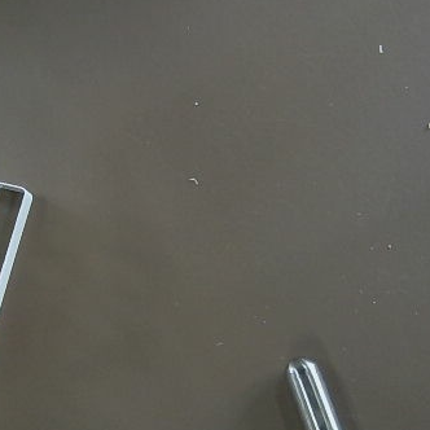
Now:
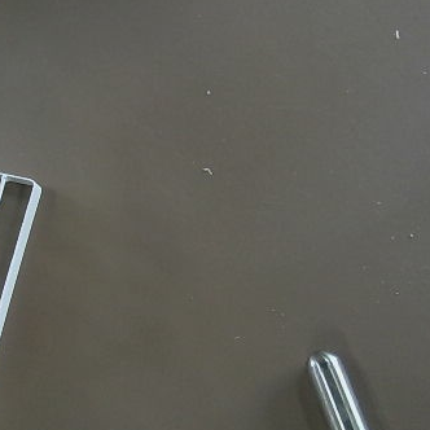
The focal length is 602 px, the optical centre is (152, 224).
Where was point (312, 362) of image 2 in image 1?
[291, 368]
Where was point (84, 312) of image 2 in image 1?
[72, 317]
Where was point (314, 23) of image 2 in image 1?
[299, 37]
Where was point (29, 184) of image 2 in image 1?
[20, 192]
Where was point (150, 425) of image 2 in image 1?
[135, 427]
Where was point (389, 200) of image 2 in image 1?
[368, 211]
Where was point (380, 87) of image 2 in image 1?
[362, 101]
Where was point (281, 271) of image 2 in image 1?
[263, 279]
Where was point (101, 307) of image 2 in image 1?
[89, 312]
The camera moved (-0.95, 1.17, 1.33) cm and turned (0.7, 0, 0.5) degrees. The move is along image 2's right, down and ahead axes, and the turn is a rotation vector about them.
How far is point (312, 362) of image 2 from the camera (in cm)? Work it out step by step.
Same point in image 1: (291, 368)
Lens distortion: small
Corrected for the turn = (291, 368) rotated by (-0.7, 0, -0.5) degrees = (293, 375)
Disparity in x = 293 - 312 = -19 px
Pixels from centre = 293 - 152 = 141 px
Depth = (focal length * move right - pixels from centre * move ahead) / disparity = (602 * (-0.95) - 141 * 1.33) / (-19) = (-571.9 - 187.53) / (-19) = -759.43 / (-19) = 40.0 cm
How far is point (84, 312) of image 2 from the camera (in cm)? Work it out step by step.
Same point in image 1: (72, 317)
Lens distortion: small
Corrected for the turn = (72, 317) rotated by (-0.7, 0, -0.5) degrees = (73, 325)
Disparity in y = 325 - 312 = 13 px
Pixels from centre = 325 - 224 = 101 px
Depth = (focal length * move down - pixels from centre * move ahead) / disparity = (602 * 1.17 - 101 * 1.33) / 13 = (704.34 - 134.33) / 13 = 570.01 / 13 = 43.8 cm
